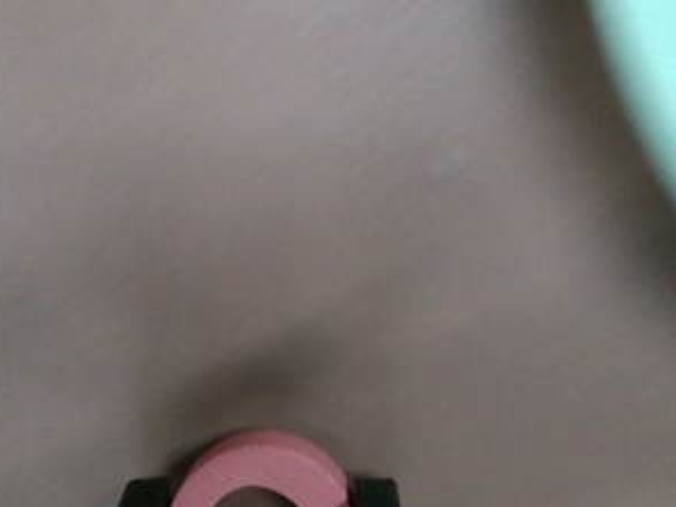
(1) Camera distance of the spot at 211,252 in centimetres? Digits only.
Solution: 15.6
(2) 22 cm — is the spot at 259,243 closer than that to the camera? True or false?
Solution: True
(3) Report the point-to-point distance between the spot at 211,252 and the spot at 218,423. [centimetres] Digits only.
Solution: 3.1
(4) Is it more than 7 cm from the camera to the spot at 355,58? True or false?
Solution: True
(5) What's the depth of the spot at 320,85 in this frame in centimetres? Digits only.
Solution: 15.2
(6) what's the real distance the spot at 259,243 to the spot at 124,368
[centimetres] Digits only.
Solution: 3.3
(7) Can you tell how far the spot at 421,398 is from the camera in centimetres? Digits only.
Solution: 16.3
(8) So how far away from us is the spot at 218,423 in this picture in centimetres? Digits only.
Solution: 16.2
